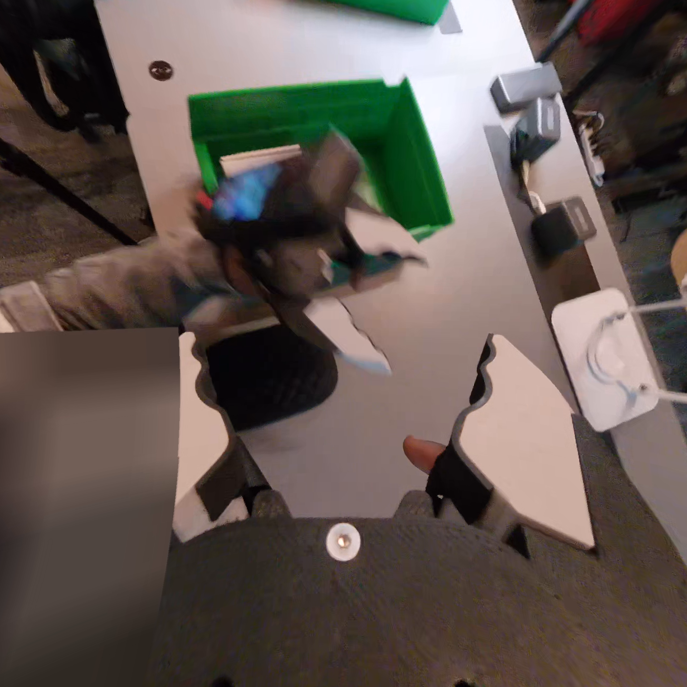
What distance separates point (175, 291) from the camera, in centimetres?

24.9cm

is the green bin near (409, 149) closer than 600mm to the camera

yes

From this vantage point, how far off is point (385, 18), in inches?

20.7in

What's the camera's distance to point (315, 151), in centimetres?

11.1cm

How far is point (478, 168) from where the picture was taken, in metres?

0.508m

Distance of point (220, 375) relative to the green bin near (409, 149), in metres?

0.411m

